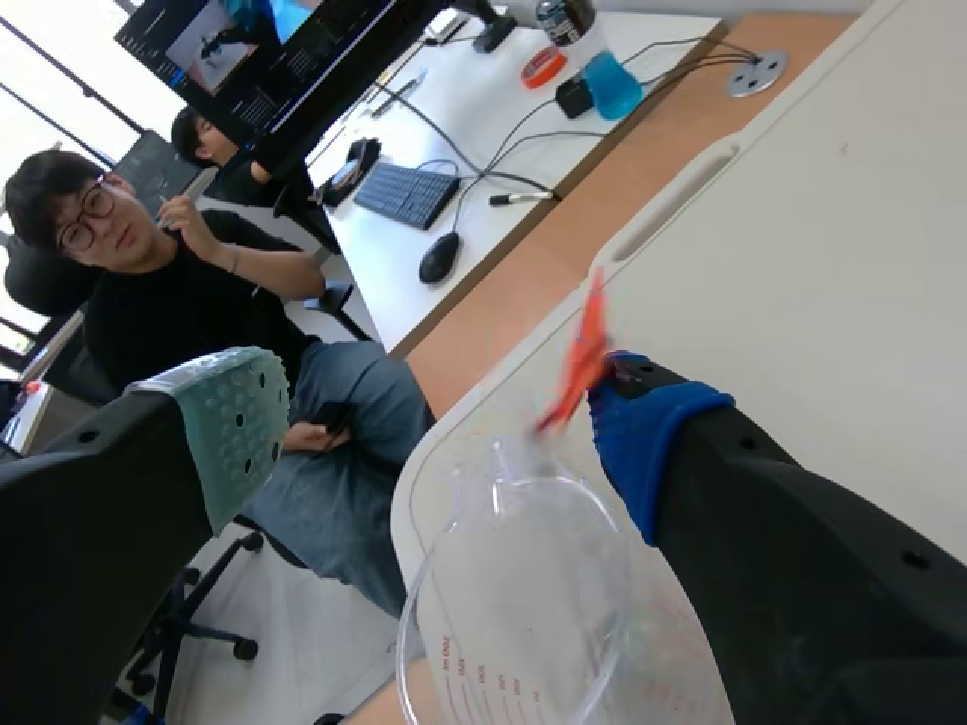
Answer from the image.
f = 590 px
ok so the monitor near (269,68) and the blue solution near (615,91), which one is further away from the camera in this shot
monitor
